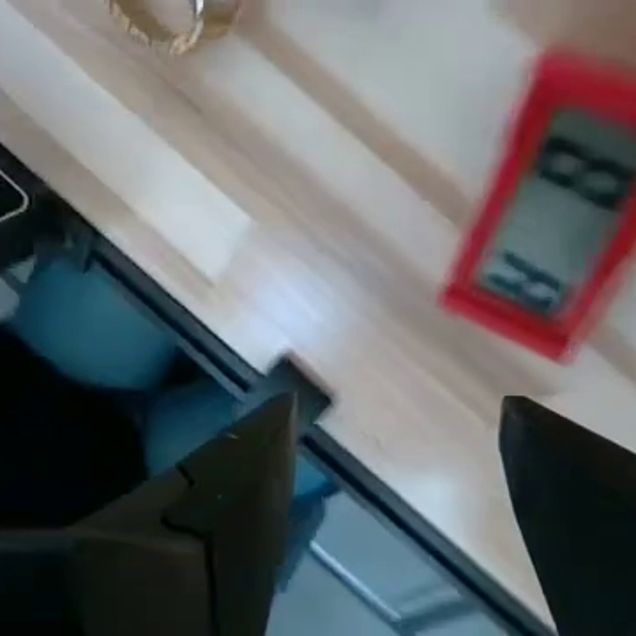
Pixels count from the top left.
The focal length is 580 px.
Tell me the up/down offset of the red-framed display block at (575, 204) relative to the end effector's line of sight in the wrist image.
3.7 cm up
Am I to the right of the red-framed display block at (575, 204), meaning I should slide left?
No
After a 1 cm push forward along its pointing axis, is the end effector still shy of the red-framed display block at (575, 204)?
Yes
